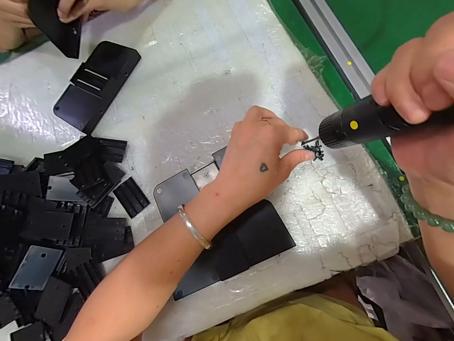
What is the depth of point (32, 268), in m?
0.270
